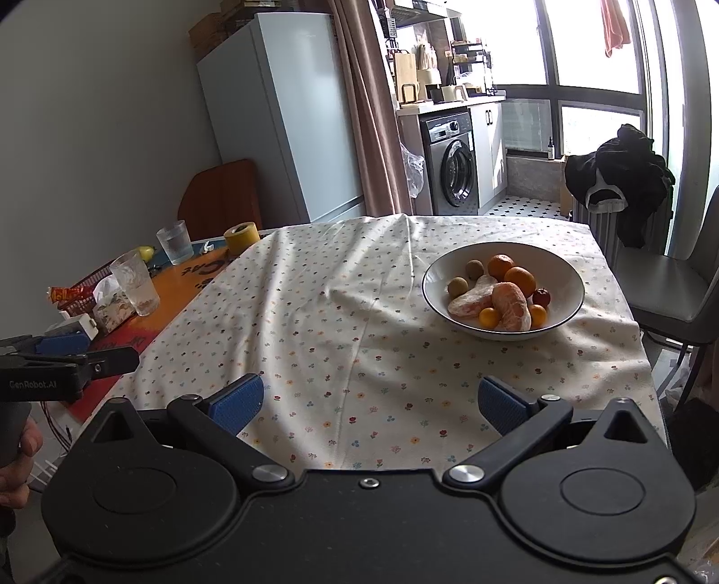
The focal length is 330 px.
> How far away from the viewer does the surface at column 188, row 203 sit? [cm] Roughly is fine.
The depth of the surface at column 188, row 203 is 130 centimetres.
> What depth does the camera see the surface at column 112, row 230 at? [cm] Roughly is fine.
In camera coordinates, the surface at column 112, row 230 has a depth of 107 centimetres.
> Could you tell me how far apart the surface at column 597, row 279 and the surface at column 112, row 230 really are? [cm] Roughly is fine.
The distance separating the surface at column 597, row 279 and the surface at column 112, row 230 is roughly 156 centimetres.
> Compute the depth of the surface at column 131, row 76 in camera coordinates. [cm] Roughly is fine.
Along the camera's viewing axis, the surface at column 131, row 76 is 91 centimetres out.
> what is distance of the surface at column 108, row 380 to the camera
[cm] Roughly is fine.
The distance from the camera to the surface at column 108, row 380 is 43 centimetres.
